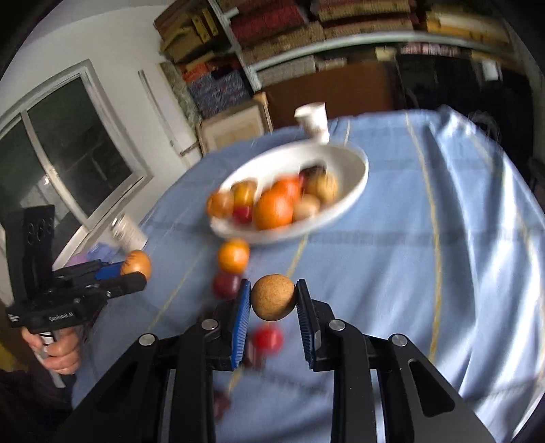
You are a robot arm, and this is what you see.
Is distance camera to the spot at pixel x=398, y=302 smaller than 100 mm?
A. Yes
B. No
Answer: B. No
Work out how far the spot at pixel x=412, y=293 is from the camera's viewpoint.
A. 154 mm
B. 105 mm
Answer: A. 154 mm
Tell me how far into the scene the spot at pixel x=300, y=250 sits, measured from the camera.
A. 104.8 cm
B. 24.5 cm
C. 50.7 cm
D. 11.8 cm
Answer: B. 24.5 cm
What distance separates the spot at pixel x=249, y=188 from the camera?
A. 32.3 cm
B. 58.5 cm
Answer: A. 32.3 cm
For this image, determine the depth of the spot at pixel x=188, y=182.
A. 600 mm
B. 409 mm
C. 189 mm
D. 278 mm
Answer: A. 600 mm
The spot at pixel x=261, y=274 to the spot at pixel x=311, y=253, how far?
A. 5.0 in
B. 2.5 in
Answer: B. 2.5 in
